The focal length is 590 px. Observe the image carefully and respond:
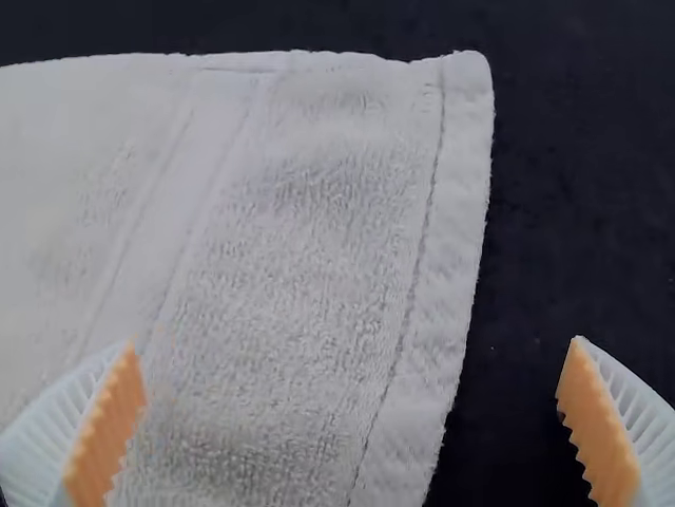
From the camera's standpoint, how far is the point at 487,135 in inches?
6.12

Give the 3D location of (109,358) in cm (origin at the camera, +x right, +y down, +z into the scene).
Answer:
(-5.0, 2.0, 11.4)

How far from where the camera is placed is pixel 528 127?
154 millimetres

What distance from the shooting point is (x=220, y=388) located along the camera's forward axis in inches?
5.14

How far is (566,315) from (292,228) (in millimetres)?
72

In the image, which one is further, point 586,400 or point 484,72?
point 484,72

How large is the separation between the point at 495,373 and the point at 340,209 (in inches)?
2.28

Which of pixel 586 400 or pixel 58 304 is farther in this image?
pixel 58 304

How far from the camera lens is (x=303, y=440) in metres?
0.12

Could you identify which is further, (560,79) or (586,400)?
(560,79)

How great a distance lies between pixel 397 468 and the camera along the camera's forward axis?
0.389 feet

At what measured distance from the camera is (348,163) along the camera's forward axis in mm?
156

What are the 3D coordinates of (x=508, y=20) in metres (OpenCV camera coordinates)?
(0.057, -0.085, 0.178)

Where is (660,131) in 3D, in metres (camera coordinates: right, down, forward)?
(0.096, -0.041, 0.147)

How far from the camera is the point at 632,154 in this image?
145mm

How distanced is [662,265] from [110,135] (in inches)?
6.92

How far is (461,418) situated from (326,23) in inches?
5.53

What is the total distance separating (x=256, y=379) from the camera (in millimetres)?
131

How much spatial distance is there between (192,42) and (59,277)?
10.2 centimetres

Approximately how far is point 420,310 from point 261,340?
38 millimetres

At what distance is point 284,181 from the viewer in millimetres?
156
